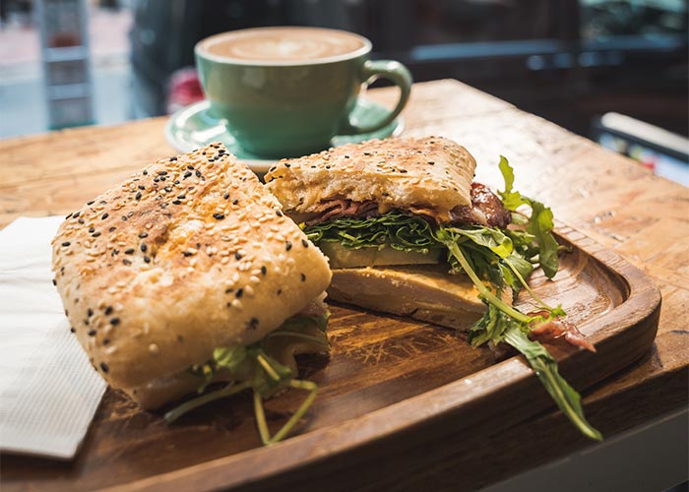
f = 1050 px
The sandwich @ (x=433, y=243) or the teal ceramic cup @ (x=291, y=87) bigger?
The sandwich
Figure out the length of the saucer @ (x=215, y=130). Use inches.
5.5 inches
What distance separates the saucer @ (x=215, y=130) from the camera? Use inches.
24.9 inches
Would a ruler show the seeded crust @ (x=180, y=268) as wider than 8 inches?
No
